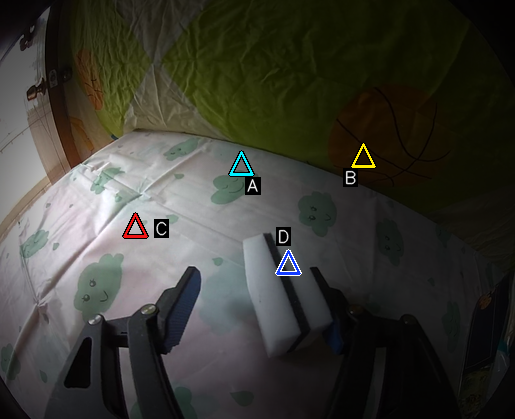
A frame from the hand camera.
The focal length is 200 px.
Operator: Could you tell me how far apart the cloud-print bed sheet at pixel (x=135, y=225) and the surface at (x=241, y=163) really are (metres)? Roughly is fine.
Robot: 0.15
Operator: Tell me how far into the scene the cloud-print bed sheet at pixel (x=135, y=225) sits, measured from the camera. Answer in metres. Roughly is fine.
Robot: 0.16
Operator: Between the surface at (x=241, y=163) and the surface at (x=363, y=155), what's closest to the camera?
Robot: surface at (x=363, y=155)
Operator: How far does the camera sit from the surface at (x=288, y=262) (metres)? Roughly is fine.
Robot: 0.09
